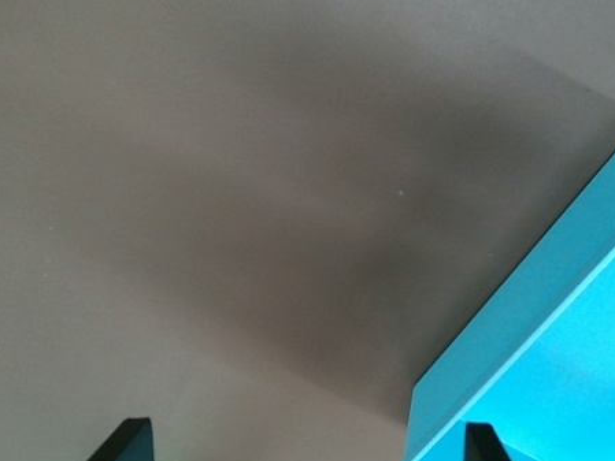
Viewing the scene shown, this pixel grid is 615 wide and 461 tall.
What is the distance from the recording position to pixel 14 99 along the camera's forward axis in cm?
43.6

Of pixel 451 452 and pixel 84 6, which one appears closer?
pixel 84 6

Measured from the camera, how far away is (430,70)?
1.205 ft

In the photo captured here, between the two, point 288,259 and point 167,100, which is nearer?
point 167,100

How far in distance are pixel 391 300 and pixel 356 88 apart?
17.9 cm

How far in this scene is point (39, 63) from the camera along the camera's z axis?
0.420 metres

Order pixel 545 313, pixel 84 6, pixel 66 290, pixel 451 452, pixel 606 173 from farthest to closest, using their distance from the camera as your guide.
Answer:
pixel 66 290, pixel 451 452, pixel 84 6, pixel 606 173, pixel 545 313

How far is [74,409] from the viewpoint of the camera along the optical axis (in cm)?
57.3

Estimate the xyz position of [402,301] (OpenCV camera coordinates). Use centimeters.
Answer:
(8.1, 6.1, 44.7)

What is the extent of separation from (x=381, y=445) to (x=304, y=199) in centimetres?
26.9

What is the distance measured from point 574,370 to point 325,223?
0.252m

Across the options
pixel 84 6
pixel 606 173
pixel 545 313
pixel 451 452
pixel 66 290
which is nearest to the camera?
pixel 545 313

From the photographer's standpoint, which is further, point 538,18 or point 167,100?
point 167,100

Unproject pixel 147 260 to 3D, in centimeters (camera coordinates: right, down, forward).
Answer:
(-14.0, 2.7, 47.7)

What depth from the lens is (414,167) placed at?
1.304 feet

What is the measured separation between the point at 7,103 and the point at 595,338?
0.515 m

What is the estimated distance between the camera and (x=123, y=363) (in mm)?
534

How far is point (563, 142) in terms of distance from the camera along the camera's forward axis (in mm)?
370

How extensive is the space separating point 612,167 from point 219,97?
0.941ft

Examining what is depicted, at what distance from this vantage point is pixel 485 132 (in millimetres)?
377

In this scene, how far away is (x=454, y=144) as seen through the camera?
0.385 metres

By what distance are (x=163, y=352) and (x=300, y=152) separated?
0.247 m

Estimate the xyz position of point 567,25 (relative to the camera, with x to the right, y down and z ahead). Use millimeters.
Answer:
(172, -136, 339)
